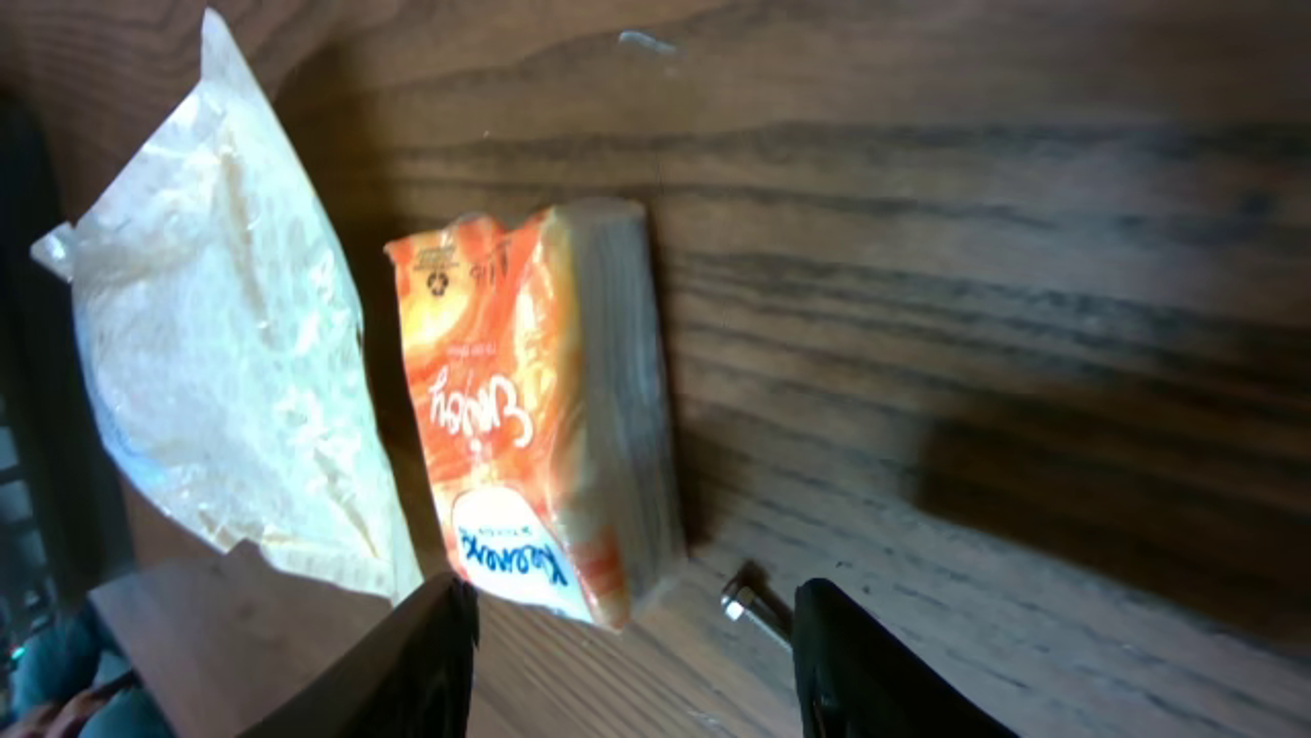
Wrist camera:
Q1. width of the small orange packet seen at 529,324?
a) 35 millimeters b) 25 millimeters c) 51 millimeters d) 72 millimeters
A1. c

